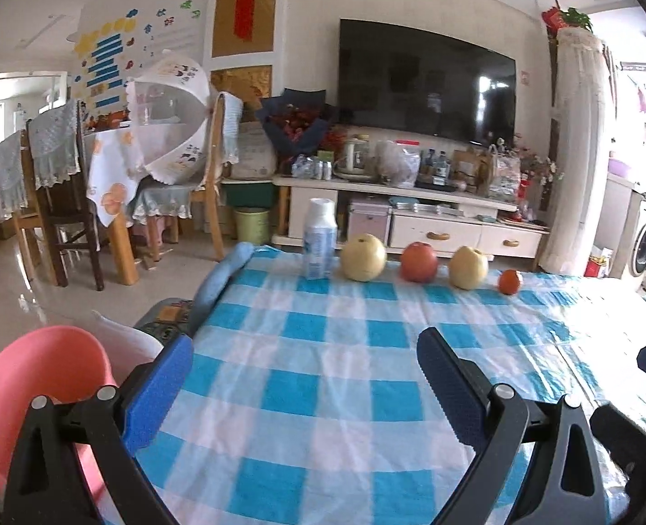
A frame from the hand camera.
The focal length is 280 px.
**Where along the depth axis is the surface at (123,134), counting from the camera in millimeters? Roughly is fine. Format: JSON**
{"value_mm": 885}

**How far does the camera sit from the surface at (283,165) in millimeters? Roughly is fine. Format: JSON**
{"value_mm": 1453}

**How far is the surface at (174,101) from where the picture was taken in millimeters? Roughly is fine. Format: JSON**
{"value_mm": 1175}

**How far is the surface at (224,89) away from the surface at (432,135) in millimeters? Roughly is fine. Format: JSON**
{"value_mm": 1324}

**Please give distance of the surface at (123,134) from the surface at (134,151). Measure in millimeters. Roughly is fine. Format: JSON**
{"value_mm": 104}

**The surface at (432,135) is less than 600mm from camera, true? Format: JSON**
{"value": false}

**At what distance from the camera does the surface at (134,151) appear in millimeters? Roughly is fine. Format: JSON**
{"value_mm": 924}

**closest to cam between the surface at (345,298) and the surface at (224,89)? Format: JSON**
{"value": "surface at (345,298)"}

